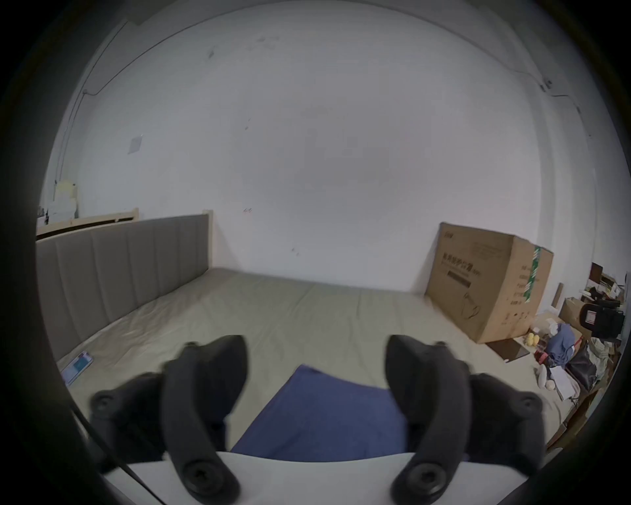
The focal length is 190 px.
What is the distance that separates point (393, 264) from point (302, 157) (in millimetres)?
866

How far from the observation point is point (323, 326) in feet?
2.24

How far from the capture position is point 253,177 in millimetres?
1043

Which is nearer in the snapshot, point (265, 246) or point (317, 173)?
point (317, 173)

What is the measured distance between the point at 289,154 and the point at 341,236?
1.939ft

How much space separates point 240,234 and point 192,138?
0.83 meters

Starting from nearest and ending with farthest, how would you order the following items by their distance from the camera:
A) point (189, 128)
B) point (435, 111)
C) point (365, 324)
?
1. point (365, 324)
2. point (435, 111)
3. point (189, 128)

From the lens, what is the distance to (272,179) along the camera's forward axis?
1.04m

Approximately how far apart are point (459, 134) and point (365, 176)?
0.84m

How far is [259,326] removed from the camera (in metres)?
0.63

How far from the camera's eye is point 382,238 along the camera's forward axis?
1.09m

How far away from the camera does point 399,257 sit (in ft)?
3.64

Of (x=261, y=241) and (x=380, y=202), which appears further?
(x=261, y=241)

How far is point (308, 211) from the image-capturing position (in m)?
1.08

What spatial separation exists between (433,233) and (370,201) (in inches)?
18.87

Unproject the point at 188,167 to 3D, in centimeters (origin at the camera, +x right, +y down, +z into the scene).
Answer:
(-90.4, -60.8, 103.1)

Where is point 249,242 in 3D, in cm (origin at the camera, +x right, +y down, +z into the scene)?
(-42.0, -6.5, 113.4)

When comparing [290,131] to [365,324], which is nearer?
[365,324]

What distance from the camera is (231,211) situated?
3.594ft

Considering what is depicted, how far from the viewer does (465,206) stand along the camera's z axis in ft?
3.29

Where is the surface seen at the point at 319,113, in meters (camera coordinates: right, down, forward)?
(0.024, -0.854, 0.934)

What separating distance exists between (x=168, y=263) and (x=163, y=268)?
0.137 ft

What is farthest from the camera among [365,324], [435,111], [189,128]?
[189,128]
